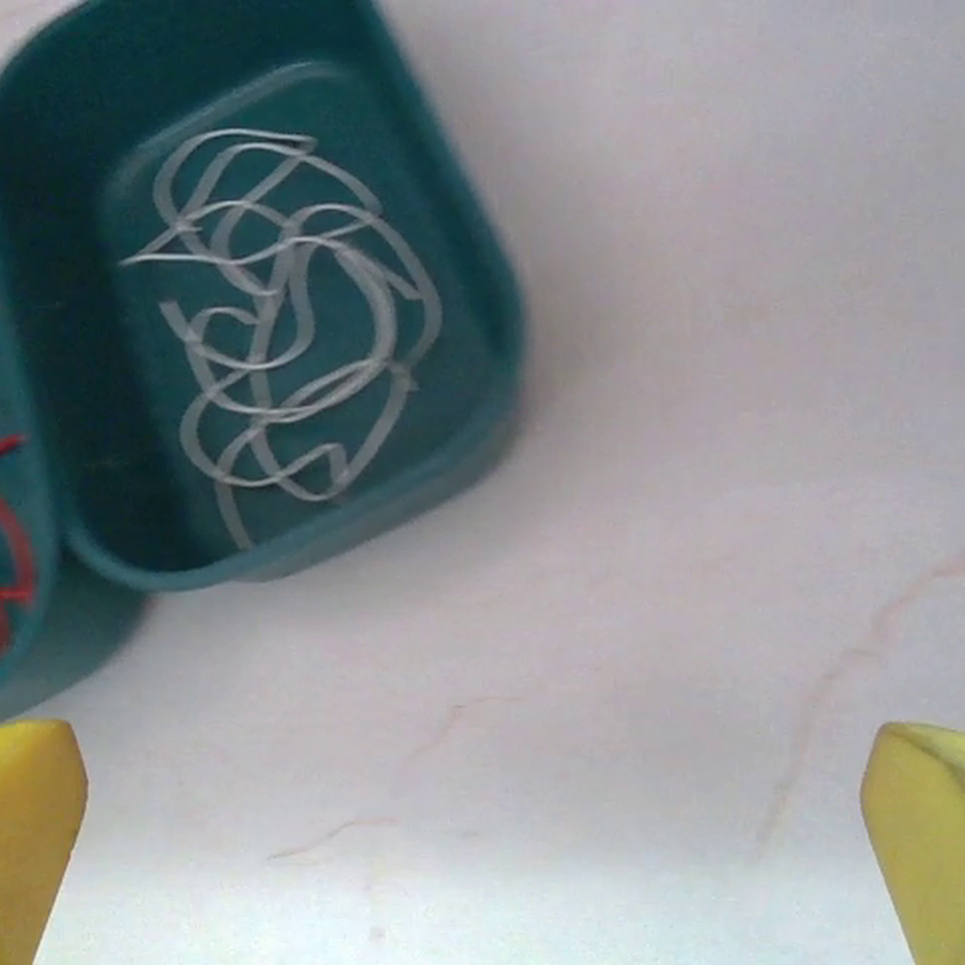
Relative to my fingertips, how far to the side is the dark teal oblong plastic tray at (125, 79)? Measure in metres. Tell me briefly.

Maybe 0.15 m left.

Teleop check — nudging the hand 0.5 m forward, would it still be short of the dark teal oblong plastic tray at (125, 79)? Write 1 for yes and 0 for no.

0

In the camera's picture, would you move the gripper up or down to point at the dark teal oblong plastic tray at (125, 79)? Tell me briefly.

The answer is up.

